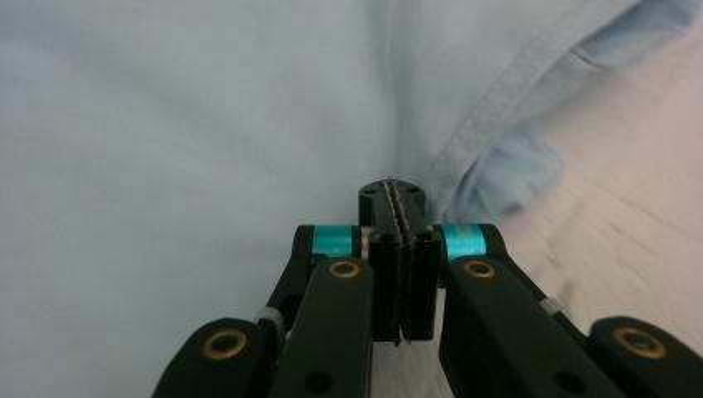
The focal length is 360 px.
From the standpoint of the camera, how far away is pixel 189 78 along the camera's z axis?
15.7cm

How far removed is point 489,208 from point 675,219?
6.1 cm

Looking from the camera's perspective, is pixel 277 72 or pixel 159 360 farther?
pixel 277 72

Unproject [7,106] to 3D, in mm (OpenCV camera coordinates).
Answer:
(-155, -41, 161)

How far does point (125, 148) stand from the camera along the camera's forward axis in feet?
0.483

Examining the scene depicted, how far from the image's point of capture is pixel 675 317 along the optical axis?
3.90 inches

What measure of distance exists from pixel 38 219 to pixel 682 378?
0.183 m

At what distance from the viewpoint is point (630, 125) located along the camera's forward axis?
0.126 m

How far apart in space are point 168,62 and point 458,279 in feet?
0.524

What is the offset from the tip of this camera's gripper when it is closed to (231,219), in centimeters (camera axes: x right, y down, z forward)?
(-5.2, 0.1, 1.8)

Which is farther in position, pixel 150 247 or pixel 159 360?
pixel 150 247

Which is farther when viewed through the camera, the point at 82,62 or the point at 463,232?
the point at 82,62

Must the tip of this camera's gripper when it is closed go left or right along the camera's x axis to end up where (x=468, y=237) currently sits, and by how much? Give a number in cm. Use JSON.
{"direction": "right", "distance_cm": 1.8}

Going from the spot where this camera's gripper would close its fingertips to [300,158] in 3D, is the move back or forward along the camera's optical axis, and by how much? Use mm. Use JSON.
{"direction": "forward", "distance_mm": 21}

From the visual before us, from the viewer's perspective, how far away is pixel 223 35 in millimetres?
166

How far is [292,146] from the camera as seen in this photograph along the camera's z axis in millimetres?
136

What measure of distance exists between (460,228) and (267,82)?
0.109 m

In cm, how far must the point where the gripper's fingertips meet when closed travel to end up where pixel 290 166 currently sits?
4.5

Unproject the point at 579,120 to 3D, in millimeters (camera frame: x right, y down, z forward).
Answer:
(82, -28, 129)

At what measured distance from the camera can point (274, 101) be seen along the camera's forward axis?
0.152m

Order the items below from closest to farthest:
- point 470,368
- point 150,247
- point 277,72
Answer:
point 470,368 → point 150,247 → point 277,72

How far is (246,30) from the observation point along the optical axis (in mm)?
167

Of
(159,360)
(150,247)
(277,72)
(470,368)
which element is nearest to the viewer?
(470,368)

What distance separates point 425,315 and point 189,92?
13.4 cm

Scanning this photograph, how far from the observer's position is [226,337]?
0.060 meters

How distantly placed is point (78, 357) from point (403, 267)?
0.340 ft

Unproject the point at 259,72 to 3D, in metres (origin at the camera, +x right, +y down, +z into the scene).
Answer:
(-0.041, -0.055, 0.158)
